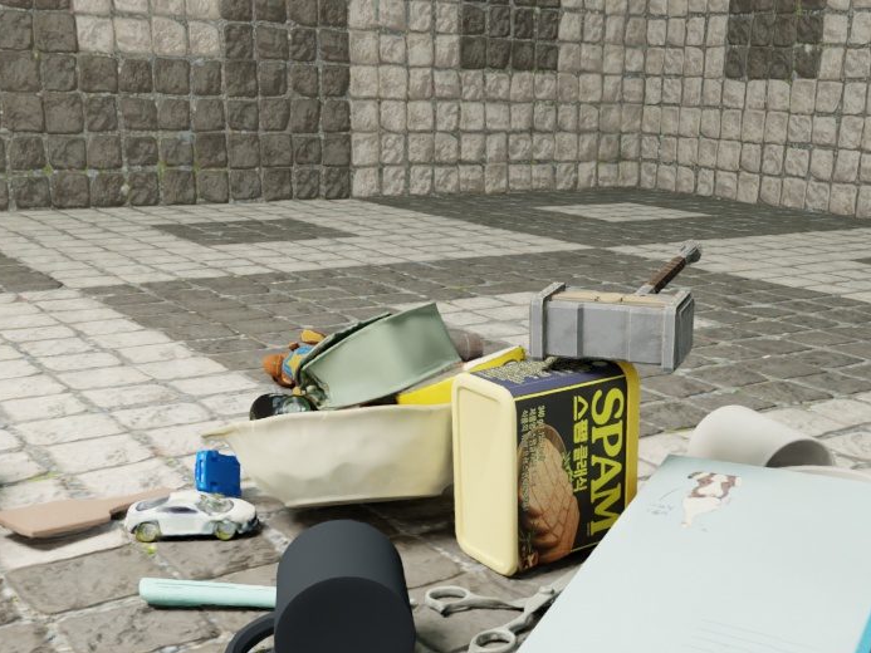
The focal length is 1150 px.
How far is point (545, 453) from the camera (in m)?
0.736
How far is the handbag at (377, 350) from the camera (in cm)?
101.2
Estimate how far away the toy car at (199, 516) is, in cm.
80.1
